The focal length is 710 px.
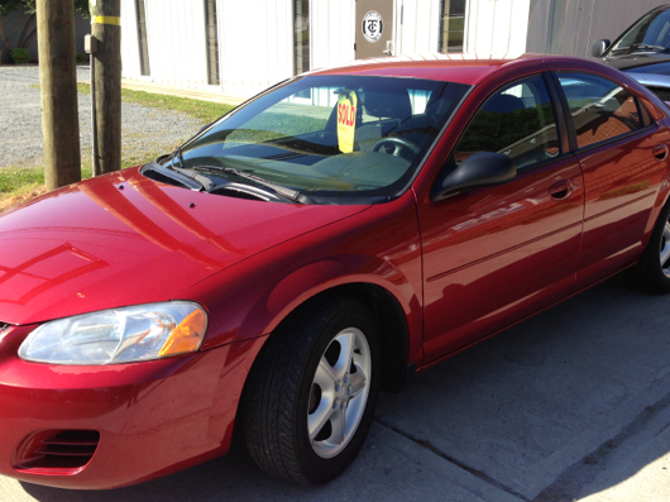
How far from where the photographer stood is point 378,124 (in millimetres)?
3497

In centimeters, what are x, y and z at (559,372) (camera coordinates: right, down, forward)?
(120, 65, 379)

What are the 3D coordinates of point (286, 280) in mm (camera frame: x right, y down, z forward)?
(-173, 104, 2548)

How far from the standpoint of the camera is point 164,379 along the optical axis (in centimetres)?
230

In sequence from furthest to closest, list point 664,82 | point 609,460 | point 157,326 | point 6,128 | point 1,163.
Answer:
point 6,128 > point 1,163 > point 664,82 > point 609,460 > point 157,326

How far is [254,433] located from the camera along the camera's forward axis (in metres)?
2.59

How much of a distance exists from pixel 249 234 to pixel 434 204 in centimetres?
84

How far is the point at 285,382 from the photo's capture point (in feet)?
8.32

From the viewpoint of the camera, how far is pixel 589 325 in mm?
4375

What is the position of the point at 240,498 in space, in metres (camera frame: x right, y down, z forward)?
(-0.37, 0.97, 2.80)

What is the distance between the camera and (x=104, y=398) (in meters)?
2.25

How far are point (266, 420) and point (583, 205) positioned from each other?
214 cm

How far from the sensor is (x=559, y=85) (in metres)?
3.84

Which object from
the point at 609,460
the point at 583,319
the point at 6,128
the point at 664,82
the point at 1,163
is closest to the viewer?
the point at 609,460

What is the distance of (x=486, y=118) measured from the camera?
11.1 feet

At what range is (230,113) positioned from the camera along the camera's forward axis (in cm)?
417

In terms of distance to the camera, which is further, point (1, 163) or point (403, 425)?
point (1, 163)

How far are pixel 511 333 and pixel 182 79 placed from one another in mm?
15339

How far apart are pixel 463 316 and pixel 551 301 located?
79 centimetres

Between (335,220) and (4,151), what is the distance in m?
8.63

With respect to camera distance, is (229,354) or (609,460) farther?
(609,460)

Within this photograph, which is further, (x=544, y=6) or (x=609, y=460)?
(x=544, y=6)

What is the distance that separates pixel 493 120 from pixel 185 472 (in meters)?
2.13
